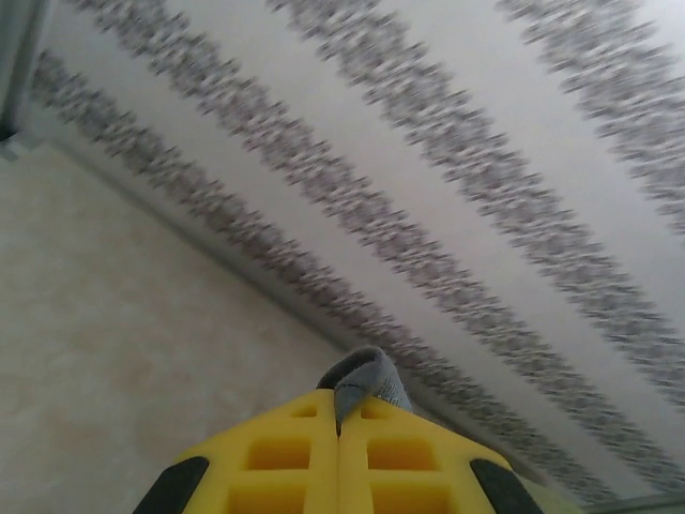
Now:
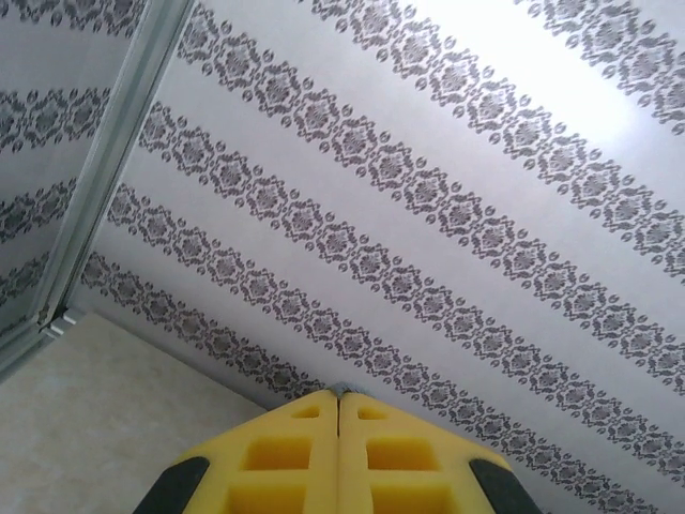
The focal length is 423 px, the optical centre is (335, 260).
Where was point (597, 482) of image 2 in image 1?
[628, 434]
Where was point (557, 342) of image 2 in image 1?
[667, 289]
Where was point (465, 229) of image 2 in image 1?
[618, 112]
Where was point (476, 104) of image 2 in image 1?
out of view
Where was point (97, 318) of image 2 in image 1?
[57, 153]
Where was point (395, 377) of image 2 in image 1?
[441, 293]
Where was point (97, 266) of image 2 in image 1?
[53, 74]
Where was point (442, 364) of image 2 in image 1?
[506, 289]
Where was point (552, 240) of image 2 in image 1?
out of view
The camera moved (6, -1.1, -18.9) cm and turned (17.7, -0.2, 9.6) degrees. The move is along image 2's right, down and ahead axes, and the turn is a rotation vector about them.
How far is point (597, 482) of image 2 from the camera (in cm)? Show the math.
Match in image 1: (628, 434)
Lens distortion: small
Without the rotation = (628, 434) rotated by (-17.7, 0.2, -9.6) degrees = (726, 548)
Disparity in x = 726 - 597 = 129 px
Pixels from centre = 726 - 335 = 391 px
Depth = (focal length * move right - pixels from centre * move ahead) / disparity = (423 * 6 - 391 * (-18.9)) / 129 = (2538 - (-7389.9)) / 129 = 9927.9 / 129 = 77.0 cm
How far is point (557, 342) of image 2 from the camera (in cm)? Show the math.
Match in image 1: (667, 289)
Lens distortion: small
Without the rotation = (667, 289) rotated by (-17.7, 0.2, -9.6) degrees = (698, 366)
Disparity in x = 698 - 557 = 141 px
Pixels from centre = 698 - 335 = 363 px
Depth = (focal length * move right - pixels from centre * move ahead) / disparity = (423 * 6 - 363 * (-18.9)) / 141 = (2538 - (-6860.7)) / 141 = 9398.7 / 141 = 66.7 cm
